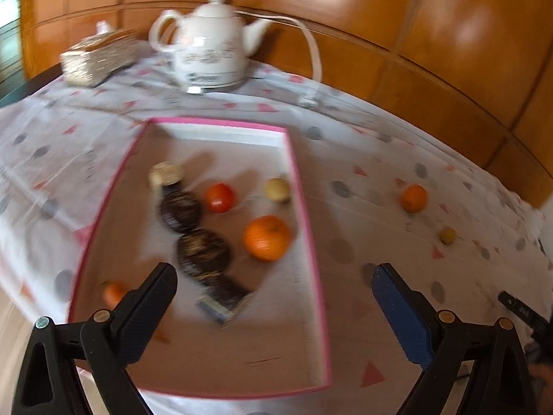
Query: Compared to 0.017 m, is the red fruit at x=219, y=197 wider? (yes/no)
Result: Yes.
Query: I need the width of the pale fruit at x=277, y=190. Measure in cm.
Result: 2.7 cm.
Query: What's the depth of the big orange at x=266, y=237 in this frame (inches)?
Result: 7.4 in.
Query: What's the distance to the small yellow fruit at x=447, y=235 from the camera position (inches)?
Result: 11.0 in.
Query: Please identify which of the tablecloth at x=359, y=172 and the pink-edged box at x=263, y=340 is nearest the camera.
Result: The pink-edged box.
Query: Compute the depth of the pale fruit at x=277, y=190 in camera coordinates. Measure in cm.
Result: 24.9 cm.
